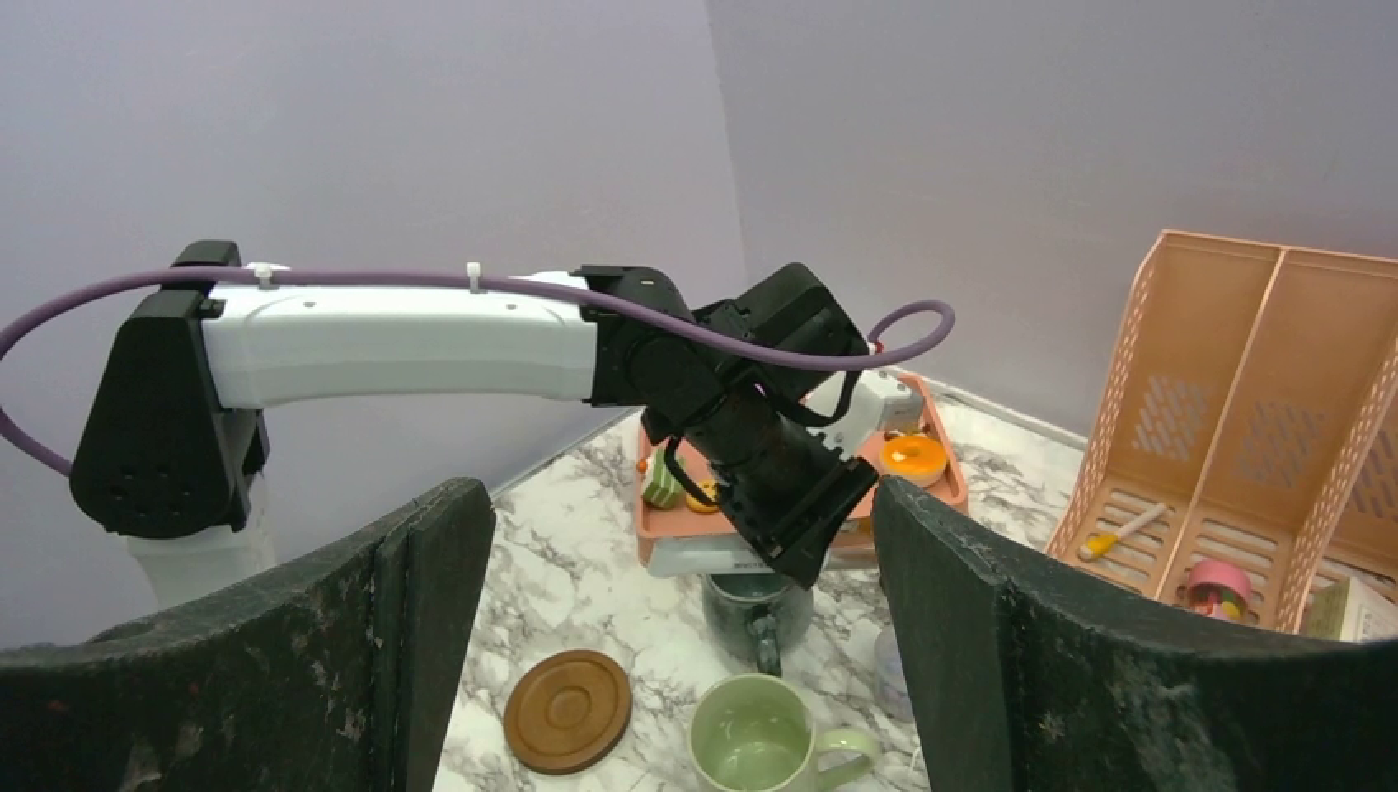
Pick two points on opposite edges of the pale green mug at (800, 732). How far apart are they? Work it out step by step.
True size ≈ 12.1 cm
Endpoints: (689, 732), (866, 732)
Size in pixels = 866 - 689 = 177 px
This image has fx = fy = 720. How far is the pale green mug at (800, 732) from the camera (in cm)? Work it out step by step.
Depth = focal length * true size / size in pixels = 720 * 12.1 / 177 = 49.2 cm
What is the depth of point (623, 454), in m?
0.89
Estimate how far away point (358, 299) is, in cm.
34.3
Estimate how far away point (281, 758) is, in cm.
7.7
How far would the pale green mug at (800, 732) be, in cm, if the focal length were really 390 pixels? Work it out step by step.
Depth = focal length * true size / size in pixels = 390 * 12.1 / 177 = 26.7 cm
